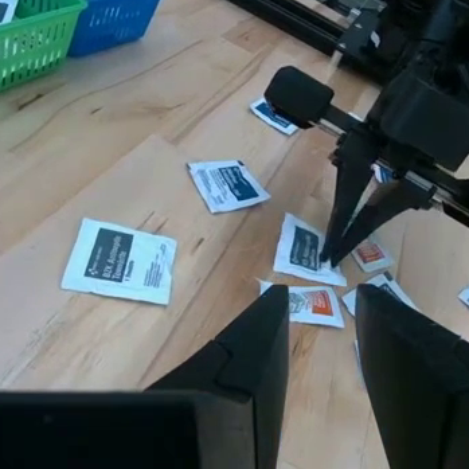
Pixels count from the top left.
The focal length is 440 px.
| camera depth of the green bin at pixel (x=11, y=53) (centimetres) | 28.3 |
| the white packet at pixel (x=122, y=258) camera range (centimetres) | 25.5 |
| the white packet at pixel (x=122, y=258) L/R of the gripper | left |
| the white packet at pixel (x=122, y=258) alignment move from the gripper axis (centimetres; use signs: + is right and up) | -10.6, -4.7 |
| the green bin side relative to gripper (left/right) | left |
